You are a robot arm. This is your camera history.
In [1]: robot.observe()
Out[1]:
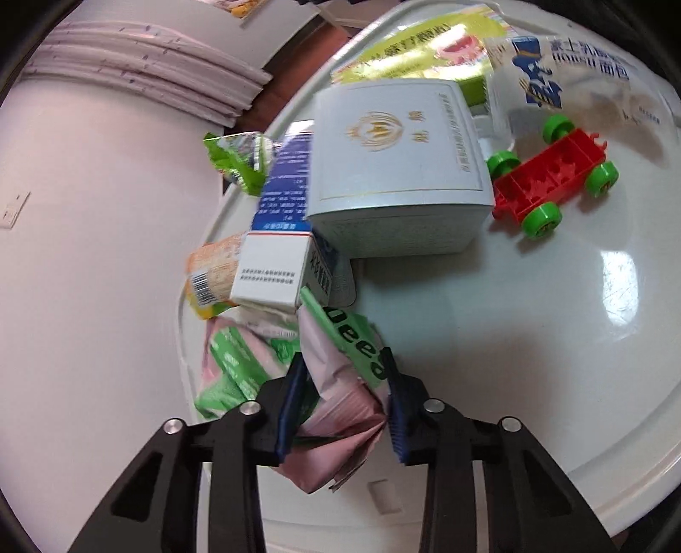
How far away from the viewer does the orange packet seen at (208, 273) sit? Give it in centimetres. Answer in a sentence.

I'd estimate 16.5 cm.

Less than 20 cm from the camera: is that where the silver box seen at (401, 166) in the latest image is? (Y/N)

Y.

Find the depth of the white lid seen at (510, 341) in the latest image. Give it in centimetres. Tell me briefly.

About 8.6 cm from the camera.

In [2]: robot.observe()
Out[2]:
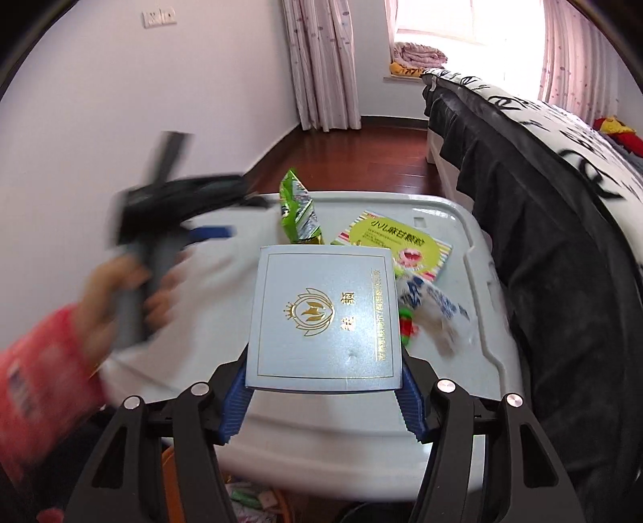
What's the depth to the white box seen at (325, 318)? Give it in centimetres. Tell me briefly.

Somewhere near 9.1 cm.

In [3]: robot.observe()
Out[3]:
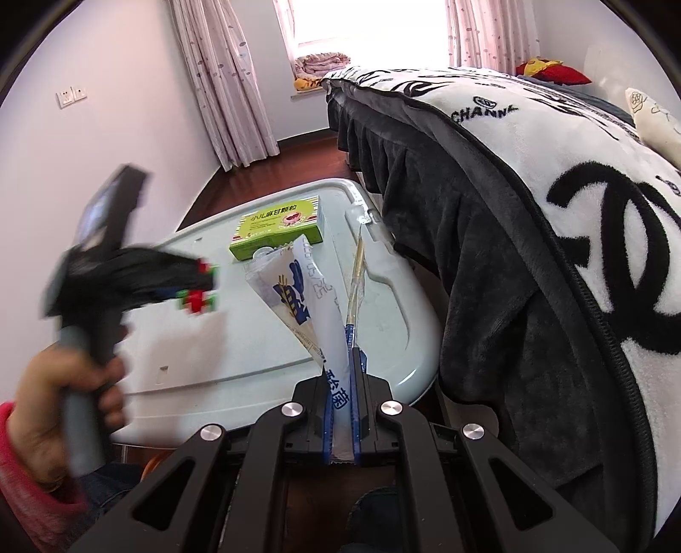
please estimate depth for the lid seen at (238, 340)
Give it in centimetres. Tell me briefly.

Estimated at 26.0 cm.

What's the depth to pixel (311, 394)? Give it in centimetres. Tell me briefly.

Roughly 8.8 cm.

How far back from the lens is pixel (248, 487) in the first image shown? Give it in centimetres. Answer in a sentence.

The camera is 4.6 cm from pixel (248, 487) in the first image shown.

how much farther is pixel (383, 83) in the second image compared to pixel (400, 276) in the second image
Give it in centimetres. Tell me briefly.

108.7 cm behind.

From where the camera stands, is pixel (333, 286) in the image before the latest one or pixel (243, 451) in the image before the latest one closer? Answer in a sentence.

Pixel (333, 286) in the image before the latest one is closest.

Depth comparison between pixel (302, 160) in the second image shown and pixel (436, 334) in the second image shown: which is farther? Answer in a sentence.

That's pixel (302, 160) in the second image shown.

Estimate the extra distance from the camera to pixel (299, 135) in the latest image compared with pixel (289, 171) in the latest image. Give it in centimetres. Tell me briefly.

25.4 cm behind.

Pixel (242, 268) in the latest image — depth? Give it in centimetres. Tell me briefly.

Roughly 33.9 cm.

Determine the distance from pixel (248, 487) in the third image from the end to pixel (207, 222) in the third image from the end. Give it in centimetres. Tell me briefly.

Best guess: 102.2 cm.

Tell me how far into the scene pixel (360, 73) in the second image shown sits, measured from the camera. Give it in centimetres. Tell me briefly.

128.2 cm.

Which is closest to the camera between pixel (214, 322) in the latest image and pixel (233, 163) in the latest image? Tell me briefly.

Looks like pixel (214, 322) in the latest image.

